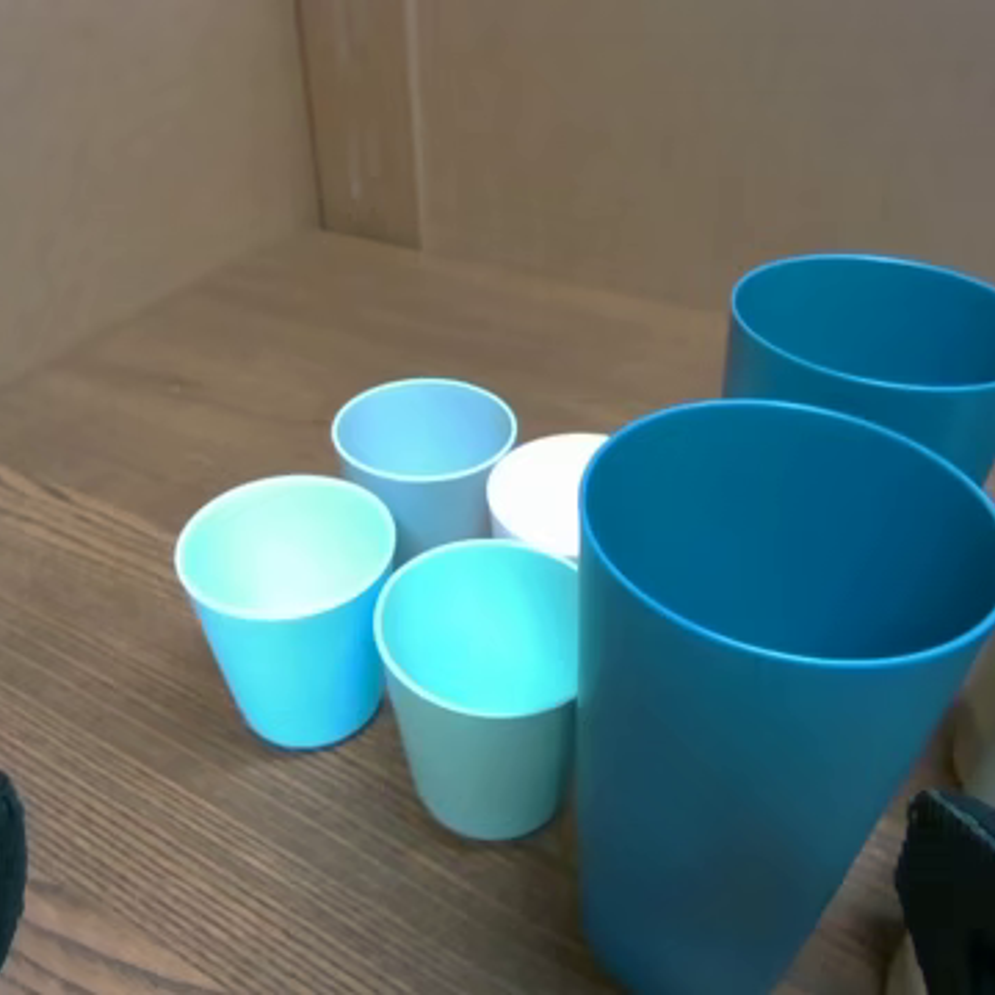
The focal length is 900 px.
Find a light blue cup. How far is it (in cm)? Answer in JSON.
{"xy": [286, 543], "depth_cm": 35.2}
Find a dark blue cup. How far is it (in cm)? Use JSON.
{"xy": [888, 341], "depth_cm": 30.8}
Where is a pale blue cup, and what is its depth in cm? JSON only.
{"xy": [421, 429], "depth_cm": 40.9}
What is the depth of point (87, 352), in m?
0.608
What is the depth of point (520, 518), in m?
0.330
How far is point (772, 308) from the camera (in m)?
0.303
